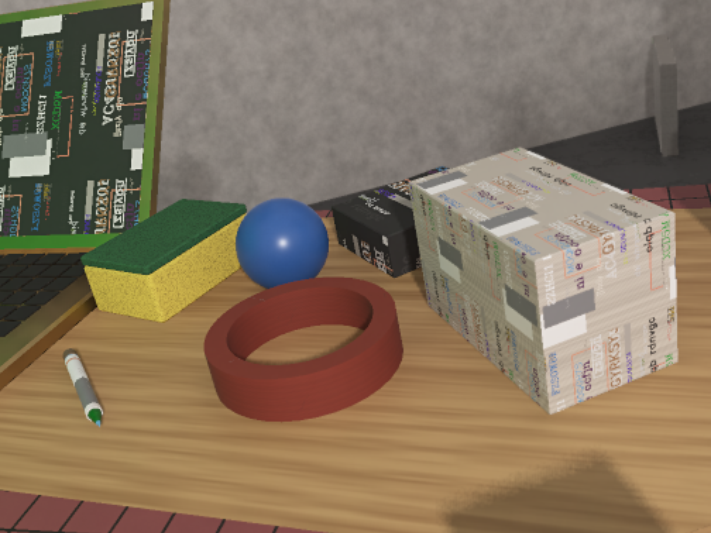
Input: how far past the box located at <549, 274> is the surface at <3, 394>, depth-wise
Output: 13 centimeters
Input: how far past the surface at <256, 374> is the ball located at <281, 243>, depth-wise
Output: 9 centimeters
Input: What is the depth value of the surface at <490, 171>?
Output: 42 centimeters
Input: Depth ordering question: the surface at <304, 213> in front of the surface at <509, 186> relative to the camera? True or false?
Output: False
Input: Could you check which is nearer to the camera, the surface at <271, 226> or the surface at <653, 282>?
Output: The surface at <653, 282>
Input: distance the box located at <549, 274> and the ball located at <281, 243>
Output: 19 centimeters
